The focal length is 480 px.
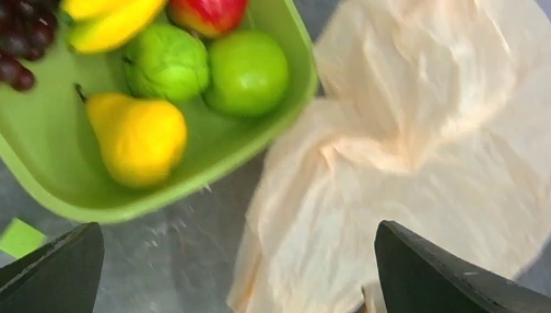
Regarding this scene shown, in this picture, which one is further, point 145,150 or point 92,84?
point 92,84

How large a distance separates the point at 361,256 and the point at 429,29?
17.2 cm

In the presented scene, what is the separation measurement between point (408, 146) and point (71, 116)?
270 millimetres

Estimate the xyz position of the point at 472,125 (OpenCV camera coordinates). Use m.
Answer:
(0.141, -0.022, 0.350)

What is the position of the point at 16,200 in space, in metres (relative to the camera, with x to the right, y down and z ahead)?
(-0.201, 0.034, 0.353)

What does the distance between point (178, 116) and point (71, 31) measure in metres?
0.099

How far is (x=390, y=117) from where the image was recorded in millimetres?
360

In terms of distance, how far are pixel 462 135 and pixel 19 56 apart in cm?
33.5

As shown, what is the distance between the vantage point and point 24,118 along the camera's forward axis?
36.7 centimetres

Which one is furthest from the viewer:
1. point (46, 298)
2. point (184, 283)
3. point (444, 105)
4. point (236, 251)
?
point (236, 251)

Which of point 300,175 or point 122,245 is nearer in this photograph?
point 300,175

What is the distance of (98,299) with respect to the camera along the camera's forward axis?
368 millimetres

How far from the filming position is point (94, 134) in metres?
0.393

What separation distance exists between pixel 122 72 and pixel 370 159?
22.8 cm

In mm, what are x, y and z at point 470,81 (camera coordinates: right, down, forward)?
(134, -51, 336)

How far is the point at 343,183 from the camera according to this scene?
367 mm

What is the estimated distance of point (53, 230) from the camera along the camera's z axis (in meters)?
0.362

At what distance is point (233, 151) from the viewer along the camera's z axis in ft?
1.249

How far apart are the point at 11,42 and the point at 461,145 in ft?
1.159

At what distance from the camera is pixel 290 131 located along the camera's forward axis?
38.0cm

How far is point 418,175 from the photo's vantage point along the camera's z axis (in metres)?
0.398

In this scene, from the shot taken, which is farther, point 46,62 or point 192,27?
point 192,27

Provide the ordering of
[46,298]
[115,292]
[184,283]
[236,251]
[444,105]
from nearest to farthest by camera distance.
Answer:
[46,298] → [444,105] → [115,292] → [184,283] → [236,251]
